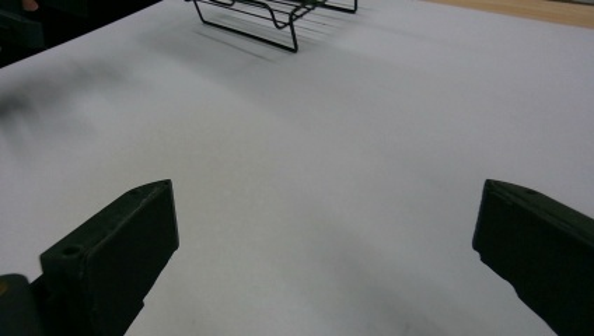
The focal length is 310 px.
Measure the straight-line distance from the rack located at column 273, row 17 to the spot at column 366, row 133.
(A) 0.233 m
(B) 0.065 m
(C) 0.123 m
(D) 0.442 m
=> (A) 0.233 m
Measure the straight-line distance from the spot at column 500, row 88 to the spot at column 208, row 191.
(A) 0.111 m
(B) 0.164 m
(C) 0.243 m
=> (C) 0.243 m
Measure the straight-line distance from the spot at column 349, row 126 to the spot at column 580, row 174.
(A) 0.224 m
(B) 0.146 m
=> (B) 0.146 m
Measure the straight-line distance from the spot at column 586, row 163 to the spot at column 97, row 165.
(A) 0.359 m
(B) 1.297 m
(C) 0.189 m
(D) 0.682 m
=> (A) 0.359 m
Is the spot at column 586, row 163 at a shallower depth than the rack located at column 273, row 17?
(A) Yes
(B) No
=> (A) Yes
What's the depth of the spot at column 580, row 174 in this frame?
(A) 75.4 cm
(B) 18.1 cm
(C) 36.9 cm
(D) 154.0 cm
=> (B) 18.1 cm
